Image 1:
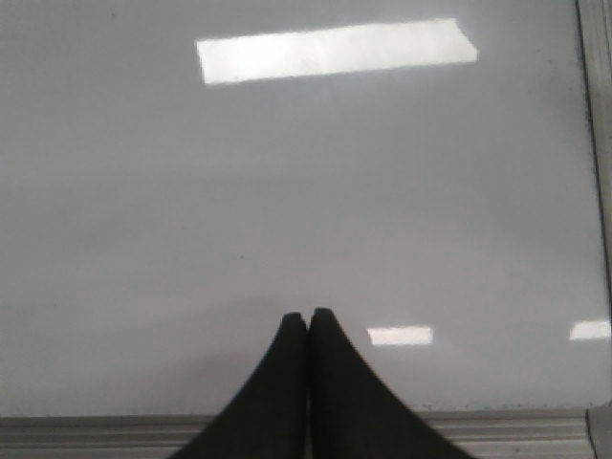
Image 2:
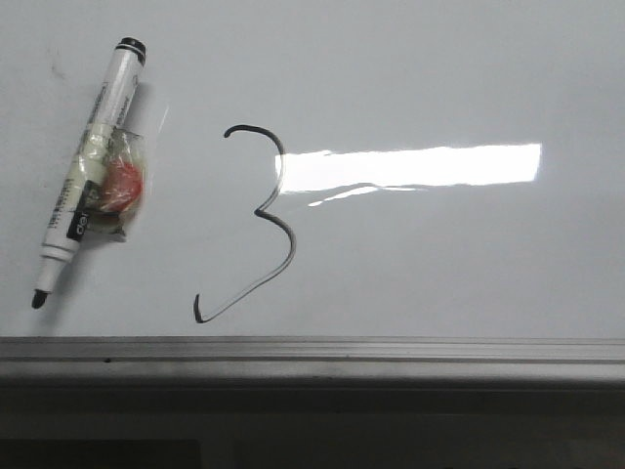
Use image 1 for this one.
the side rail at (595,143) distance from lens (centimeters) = 17.0
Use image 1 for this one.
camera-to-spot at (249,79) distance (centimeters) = 17.3
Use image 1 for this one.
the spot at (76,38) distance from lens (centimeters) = 17.4
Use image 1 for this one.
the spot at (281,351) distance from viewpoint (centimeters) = 9.3
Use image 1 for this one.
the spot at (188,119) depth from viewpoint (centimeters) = 17.1
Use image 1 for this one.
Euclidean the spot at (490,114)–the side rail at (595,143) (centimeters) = 3.9
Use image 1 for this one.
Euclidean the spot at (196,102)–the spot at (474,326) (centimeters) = 12.6
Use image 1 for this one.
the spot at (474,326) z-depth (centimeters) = 16.0
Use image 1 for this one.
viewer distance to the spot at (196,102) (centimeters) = 17.2
